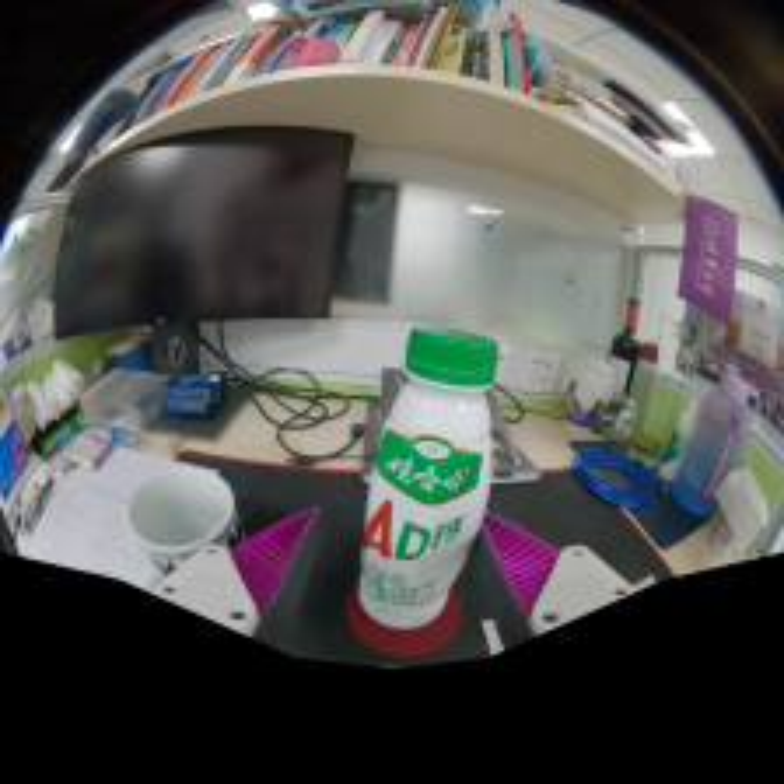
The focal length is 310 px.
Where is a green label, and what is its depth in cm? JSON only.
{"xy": [428, 470], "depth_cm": 11.3}
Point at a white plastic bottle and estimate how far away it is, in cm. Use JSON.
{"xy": [428, 495], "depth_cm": 11.4}
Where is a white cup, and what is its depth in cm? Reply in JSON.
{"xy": [173, 516], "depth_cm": 16.5}
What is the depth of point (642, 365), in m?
0.456
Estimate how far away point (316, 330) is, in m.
0.528
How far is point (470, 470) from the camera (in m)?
0.115
